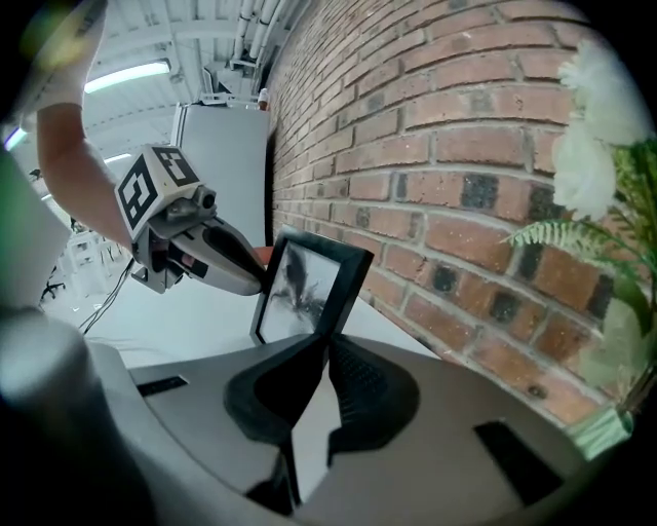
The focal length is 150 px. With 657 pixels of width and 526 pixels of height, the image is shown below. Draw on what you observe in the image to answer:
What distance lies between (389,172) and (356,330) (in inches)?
10.58

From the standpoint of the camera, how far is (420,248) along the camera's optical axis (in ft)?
0.68

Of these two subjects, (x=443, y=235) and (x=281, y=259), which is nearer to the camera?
(x=281, y=259)

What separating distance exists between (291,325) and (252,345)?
110 millimetres

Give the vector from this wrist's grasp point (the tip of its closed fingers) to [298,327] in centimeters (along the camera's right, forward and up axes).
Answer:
(-2.2, 2.7, -0.8)

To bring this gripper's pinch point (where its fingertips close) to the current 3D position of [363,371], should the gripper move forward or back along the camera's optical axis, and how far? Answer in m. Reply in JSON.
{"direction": "back", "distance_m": 0.034}

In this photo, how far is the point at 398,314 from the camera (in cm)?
25.0

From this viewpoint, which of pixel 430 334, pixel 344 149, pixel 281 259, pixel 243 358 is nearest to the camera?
pixel 243 358

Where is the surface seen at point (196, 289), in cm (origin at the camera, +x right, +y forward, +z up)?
(-31.1, 29.6, -6.9)

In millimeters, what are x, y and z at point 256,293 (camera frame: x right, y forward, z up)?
(-81, 160, -37)

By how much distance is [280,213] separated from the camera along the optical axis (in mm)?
823

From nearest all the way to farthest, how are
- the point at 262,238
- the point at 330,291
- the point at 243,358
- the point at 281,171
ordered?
the point at 243,358 < the point at 330,291 < the point at 281,171 < the point at 262,238

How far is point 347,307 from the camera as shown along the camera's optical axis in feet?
0.37

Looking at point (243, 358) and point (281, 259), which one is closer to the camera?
point (243, 358)

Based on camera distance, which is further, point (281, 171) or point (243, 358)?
point (281, 171)

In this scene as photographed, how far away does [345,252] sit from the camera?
0.12 metres

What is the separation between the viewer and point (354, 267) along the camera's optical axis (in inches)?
4.35

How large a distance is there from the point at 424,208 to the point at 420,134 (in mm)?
112

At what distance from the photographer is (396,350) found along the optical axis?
79 mm

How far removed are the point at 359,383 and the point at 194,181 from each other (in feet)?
0.80

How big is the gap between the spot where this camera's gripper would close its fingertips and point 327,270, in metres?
0.05

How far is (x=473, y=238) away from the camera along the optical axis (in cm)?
14.3

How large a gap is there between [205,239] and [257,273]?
7.1cm

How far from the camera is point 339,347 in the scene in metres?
0.09

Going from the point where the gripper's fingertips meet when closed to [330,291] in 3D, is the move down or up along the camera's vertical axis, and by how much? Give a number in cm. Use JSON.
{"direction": "up", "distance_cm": 2.8}

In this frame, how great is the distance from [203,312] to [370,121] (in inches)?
18.96

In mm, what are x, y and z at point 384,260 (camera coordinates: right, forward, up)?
(97, 268, -2)
